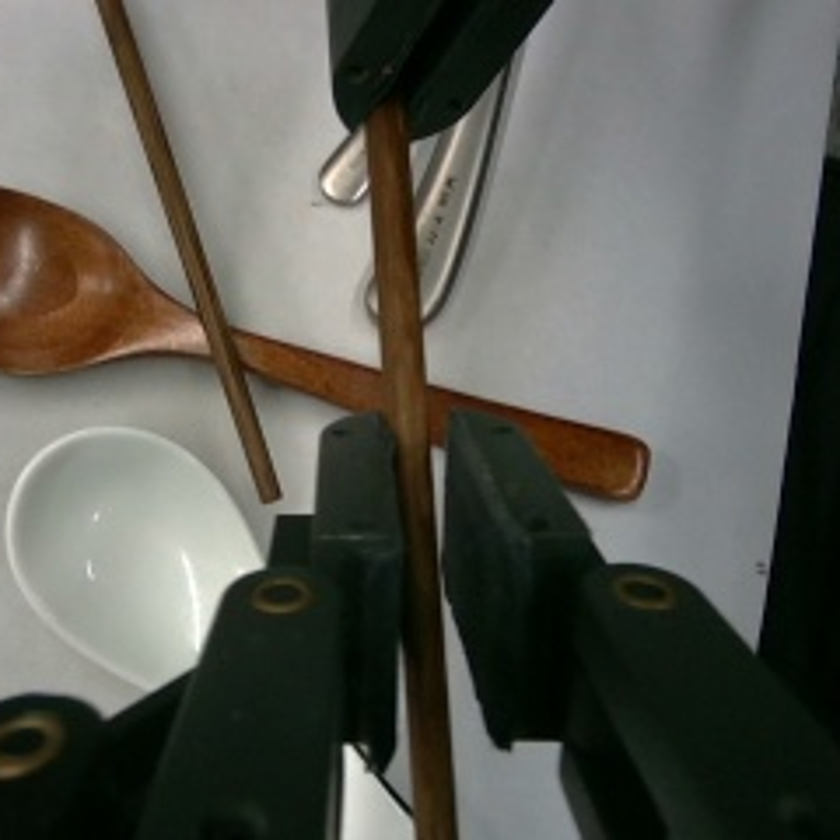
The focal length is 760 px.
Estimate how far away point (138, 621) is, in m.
0.150
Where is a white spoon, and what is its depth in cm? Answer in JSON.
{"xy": [120, 547], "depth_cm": 15.1}
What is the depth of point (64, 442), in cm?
14.5
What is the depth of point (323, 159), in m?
0.191
